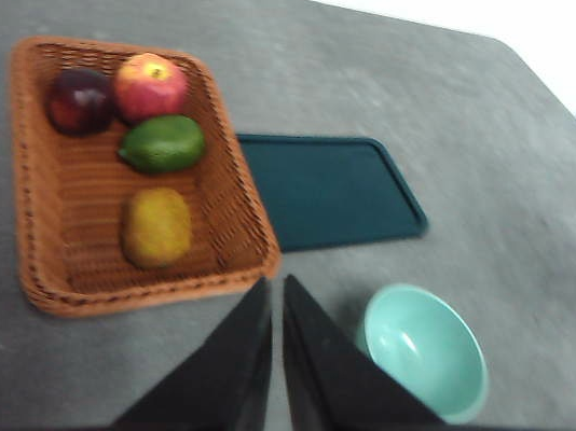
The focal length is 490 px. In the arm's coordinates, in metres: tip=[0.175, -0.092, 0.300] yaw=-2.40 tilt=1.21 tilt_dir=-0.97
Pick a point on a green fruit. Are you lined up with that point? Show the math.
Green fruit: pixel (164, 142)
Where the gripper would land if it went straight down: below the image
Offset right in the image ≈ -0.035 m
Offset up in the image ≈ 0.286 m
Image right, in the arm's axes = (cos(yaw), sin(yaw)) = (cos(-2.40), sin(-2.40)) = (-0.737, -0.675)
Image up, in the arm's axes = (-sin(yaw), cos(yaw)) = (0.675, -0.737)
Move = offset right × image right + offset up × image up = -0.035 × (-0.737, -0.675) + 0.286 × (0.675, -0.737) = (0.219, -0.187) m
New position = tip + move = (0.175, -0.092) + (0.219, -0.187) = (0.394, -0.279) m
Distance to move = √(0.219² + (-0.187)²) = 0.288 m
Lined up (within 0.02 m)? 0.288 ≥ 0.02, so no
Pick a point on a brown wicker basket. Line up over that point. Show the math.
Brown wicker basket: pixel (41, 268)
Where the gripper would land if it went straight down: below the image
Offset right in the image ≈ -0.091 m
Offset up in the image ≈ 0.131 m
Image right, in the arm's axes = (cos(yaw), sin(yaw)) = (cos(-2.40), sin(-2.40)) = (-0.737, -0.675)
Image up, in the arm's axes = (-sin(yaw), cos(yaw)) = (0.675, -0.737)
Move = offset right × image right + offset up × image up = -0.091 × (-0.737, -0.675) + 0.131 × (0.675, -0.737) = (0.155, -0.035) m
New position = tip + move = (0.175, -0.092) + (0.155, -0.035) = (0.330, -0.127) m
Distance to move = √(0.155² + (-0.035)²) = 0.159 m
Lined up already (within 0.02 m)? 0.159 ≥ 0.02, so no
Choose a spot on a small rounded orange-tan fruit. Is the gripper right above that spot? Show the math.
Small rounded orange-tan fruit: pixel (154, 227)
Where the gripper would land if it went straight down: below the image
Offset right in the image ≈ -0.025 m
Offset up in the image ≈ 0.191 m
Image right, in the arm's axes = (cos(yaw), sin(yaw)) = (cos(-2.40), sin(-2.40)) = (-0.737, -0.675)
Image up, in the arm's axes = (-sin(yaw), cos(yaw)) = (0.675, -0.737)
Move = offset right × image right + offset up × image up = -0.025 × (-0.737, -0.675) + 0.191 × (0.675, -0.737) = (0.147, -0.124) m
New position = tip + move = (0.175, -0.092) + (0.147, -0.124) = (0.322, -0.216) m
Distance to move = √(0.147² + (-0.124)²) = 0.192 m
Lined up (within 0.02 m)? 0.192 ≥ 0.02, so no
